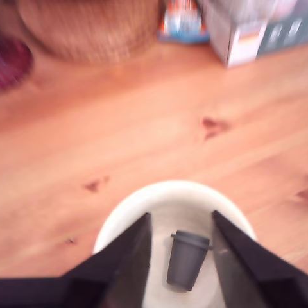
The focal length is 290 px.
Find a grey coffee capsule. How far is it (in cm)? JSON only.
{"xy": [187, 260], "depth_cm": 21.3}
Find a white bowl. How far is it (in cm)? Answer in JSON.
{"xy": [122, 215], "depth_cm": 20.4}
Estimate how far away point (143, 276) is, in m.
0.11
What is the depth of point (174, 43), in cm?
35.1
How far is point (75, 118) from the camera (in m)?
0.30
